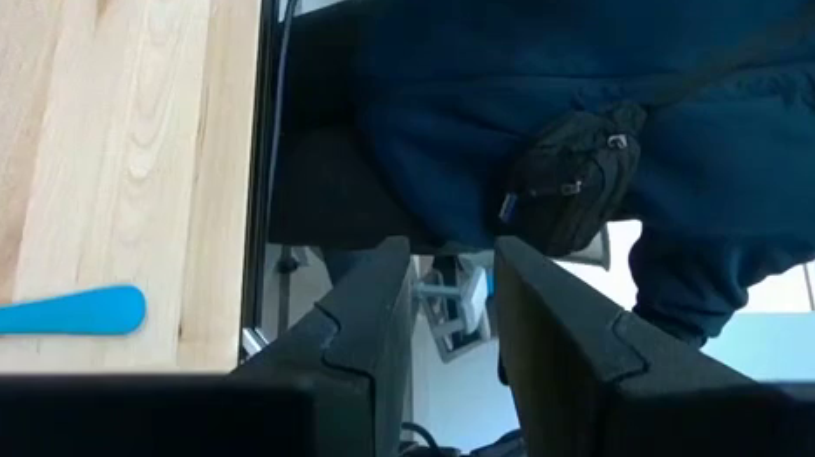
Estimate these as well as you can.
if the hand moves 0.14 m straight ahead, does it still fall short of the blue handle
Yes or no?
no
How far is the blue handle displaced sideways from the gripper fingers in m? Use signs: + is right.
-0.137
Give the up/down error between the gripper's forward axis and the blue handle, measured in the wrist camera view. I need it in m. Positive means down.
0.080
